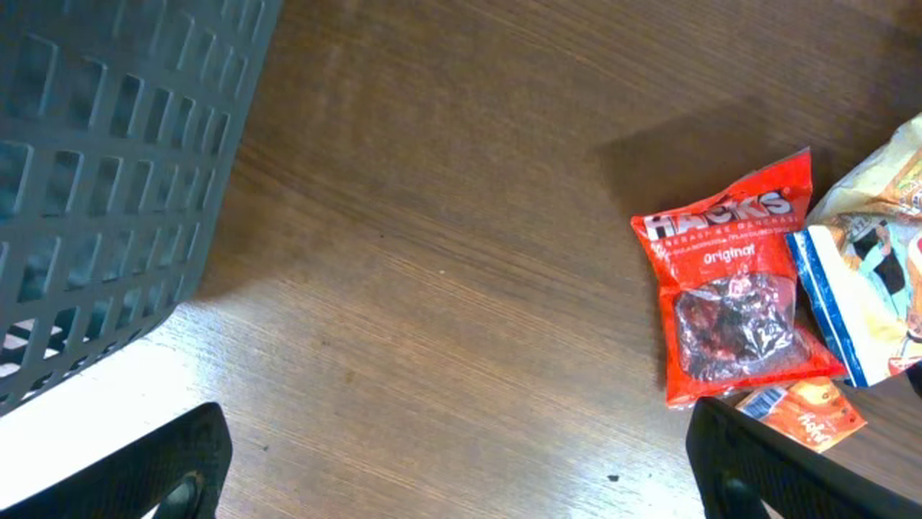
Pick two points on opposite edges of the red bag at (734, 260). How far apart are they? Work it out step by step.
Physical size ≈ 13.2 cm
Edge pixels: (721, 193), (758, 385)
Size in the image = √((758 − 721)² + (385 − 193)²) = 196 px
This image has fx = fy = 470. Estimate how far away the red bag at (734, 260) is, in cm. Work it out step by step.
Depth = focal length × physical size / size in the image = 470 × 13.2 / 196 = 31.7 cm
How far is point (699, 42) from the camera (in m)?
0.33
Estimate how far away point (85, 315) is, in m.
0.23
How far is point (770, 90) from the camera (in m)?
0.33
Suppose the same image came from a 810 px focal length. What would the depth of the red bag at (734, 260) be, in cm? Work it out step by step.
Depth = focal length × physical size / size in the image = 810 × 13.2 / 196 = 54.6 cm
